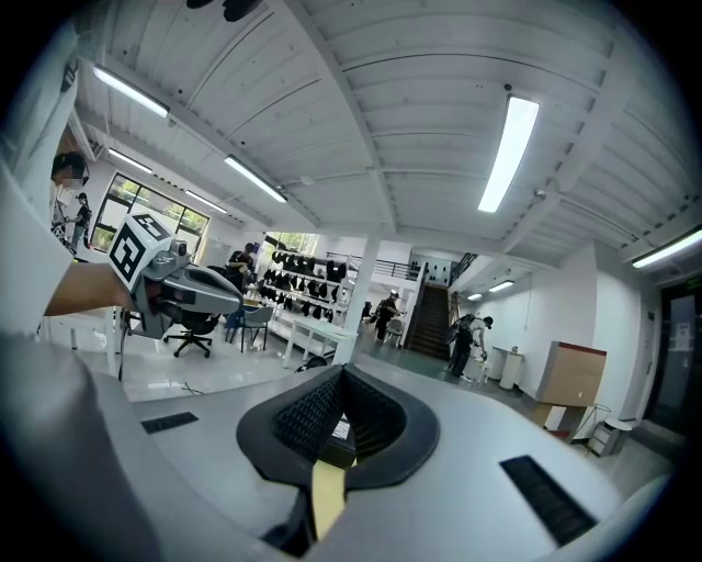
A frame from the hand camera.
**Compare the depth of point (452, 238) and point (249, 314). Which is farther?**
Point (452, 238)

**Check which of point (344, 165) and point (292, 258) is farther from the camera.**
Point (292, 258)

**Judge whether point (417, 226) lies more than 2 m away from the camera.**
Yep

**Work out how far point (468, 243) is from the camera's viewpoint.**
Approximately 2.52 m

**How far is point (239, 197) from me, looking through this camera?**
Approximately 3.40 m

